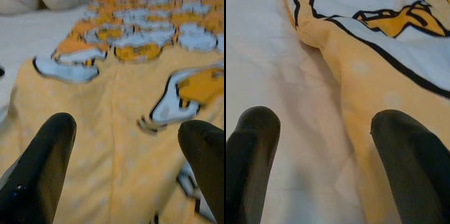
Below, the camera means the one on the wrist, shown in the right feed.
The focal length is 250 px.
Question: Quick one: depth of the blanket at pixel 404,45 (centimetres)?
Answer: 17.5 cm

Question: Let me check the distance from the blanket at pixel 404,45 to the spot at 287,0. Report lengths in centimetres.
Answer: 17.6 cm

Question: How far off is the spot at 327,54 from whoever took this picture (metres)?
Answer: 0.180 m

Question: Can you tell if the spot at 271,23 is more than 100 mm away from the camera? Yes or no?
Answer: yes

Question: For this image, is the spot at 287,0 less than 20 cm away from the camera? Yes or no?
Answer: no

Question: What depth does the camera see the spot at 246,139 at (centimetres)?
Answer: 7.4 cm

